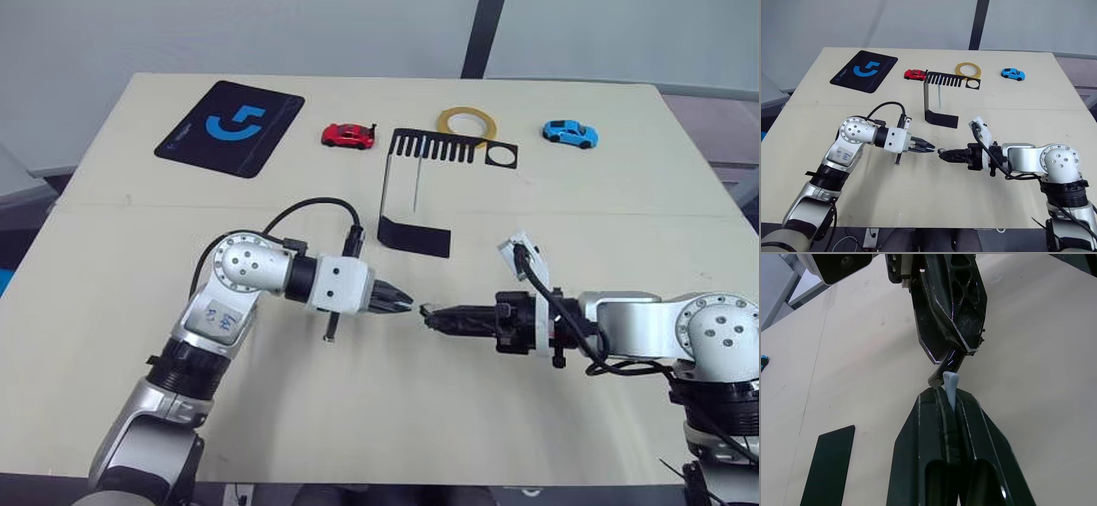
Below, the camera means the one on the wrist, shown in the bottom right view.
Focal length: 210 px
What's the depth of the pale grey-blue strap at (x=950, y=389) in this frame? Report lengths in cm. 8.1
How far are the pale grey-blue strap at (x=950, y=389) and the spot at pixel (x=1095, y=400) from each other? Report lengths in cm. 12.6
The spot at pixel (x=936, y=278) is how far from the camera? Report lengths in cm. 9.7
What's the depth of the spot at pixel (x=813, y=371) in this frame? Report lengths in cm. 36.3
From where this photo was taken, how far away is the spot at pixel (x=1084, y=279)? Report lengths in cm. 21.4
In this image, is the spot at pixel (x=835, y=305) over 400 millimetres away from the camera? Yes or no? yes
